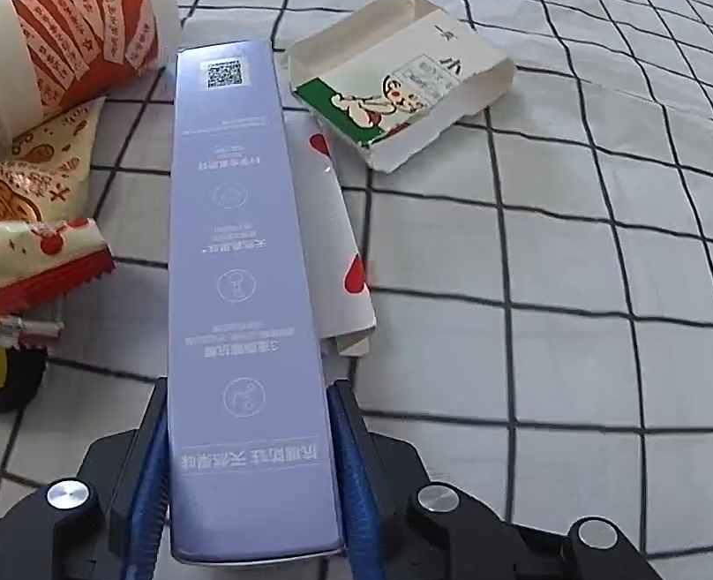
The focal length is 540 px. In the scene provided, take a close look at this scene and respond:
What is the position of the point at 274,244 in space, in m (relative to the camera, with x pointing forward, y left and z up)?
(0.125, 0.019, 0.011)

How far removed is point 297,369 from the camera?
4.36 inches

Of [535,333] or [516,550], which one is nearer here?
[516,550]

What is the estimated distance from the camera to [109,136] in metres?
0.193

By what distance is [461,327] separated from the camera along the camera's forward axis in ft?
0.535

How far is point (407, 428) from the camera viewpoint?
0.146 m

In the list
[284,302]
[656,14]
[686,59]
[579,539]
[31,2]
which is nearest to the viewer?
[579,539]

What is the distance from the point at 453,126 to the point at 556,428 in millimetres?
120

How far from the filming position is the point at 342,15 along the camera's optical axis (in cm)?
24.1

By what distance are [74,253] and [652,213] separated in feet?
0.673

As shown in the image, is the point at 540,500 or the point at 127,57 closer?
the point at 540,500

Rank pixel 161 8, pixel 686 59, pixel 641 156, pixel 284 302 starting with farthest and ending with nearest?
pixel 686 59, pixel 641 156, pixel 161 8, pixel 284 302

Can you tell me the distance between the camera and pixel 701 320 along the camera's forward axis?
0.171m

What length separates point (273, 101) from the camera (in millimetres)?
149

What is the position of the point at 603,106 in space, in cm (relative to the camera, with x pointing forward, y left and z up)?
(22.1, -11.7, 8.0)

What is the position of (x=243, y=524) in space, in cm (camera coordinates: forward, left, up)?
(9.4, 2.0, -4.4)

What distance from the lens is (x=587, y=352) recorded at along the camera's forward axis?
16.2 cm

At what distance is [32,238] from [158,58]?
4.44 inches

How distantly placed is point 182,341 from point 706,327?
0.178 m

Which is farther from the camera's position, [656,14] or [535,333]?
[656,14]

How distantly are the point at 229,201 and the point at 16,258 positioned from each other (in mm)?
57

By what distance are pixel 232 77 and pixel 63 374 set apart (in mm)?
104

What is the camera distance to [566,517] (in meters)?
0.135
